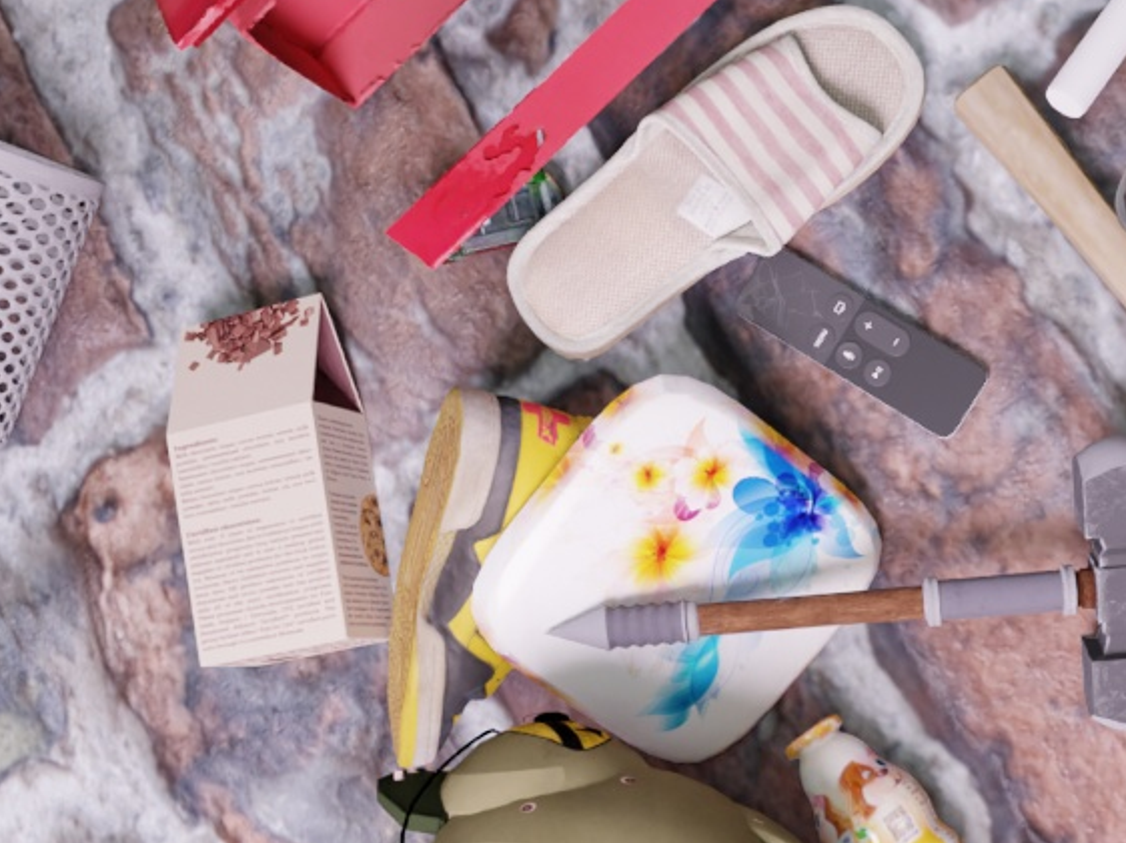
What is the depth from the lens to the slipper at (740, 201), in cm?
101.5
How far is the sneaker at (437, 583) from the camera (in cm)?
103.5
